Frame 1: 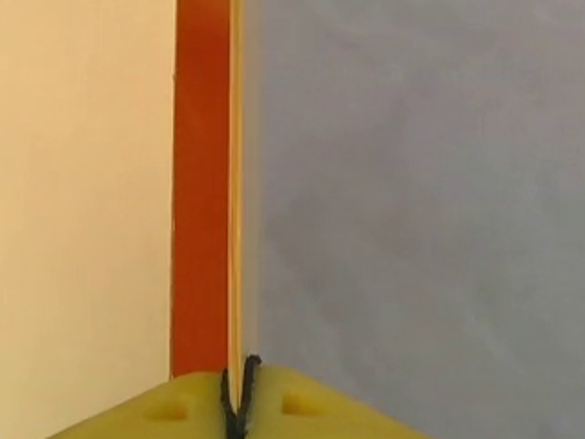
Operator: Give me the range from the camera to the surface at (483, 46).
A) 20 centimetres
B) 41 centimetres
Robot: B) 41 centimetres
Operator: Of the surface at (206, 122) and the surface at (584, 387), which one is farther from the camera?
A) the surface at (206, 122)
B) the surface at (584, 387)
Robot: B) the surface at (584, 387)
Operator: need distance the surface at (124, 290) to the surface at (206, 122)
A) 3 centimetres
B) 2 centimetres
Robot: A) 3 centimetres
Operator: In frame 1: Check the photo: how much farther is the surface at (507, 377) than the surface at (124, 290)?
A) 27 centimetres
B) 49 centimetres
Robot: A) 27 centimetres
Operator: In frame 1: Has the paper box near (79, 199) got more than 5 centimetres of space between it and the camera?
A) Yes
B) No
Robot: A) Yes
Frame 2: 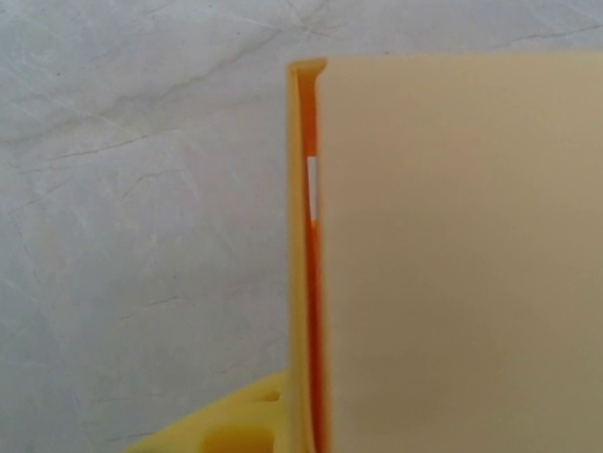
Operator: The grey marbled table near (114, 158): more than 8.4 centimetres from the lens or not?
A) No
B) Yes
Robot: B) Yes
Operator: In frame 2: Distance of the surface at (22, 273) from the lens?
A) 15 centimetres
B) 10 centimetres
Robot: A) 15 centimetres
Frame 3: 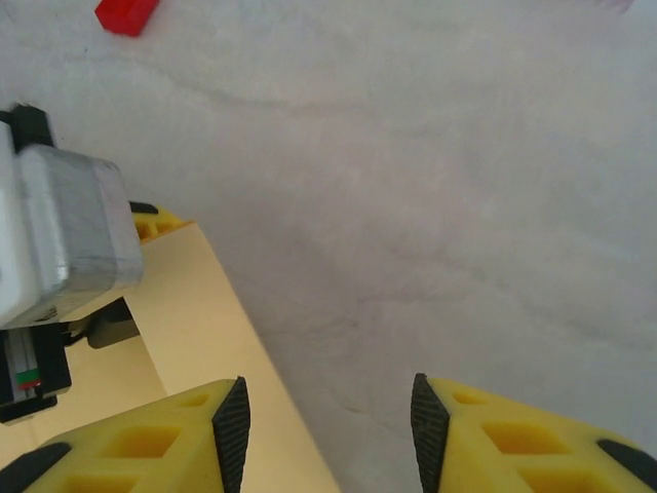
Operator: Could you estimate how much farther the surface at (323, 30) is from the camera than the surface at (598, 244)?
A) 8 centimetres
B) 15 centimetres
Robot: A) 8 centimetres
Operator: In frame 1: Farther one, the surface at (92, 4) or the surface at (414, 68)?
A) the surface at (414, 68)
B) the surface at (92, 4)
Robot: A) the surface at (414, 68)
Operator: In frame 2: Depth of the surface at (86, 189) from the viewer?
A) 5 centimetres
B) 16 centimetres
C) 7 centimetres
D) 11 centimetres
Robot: B) 16 centimetres
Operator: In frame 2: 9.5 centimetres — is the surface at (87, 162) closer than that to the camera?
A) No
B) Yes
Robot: A) No
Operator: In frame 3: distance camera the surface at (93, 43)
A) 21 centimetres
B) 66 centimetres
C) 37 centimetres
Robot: C) 37 centimetres
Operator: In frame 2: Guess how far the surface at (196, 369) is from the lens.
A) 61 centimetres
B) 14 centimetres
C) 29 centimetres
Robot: B) 14 centimetres
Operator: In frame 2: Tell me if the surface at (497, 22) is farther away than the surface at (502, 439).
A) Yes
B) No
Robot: A) Yes
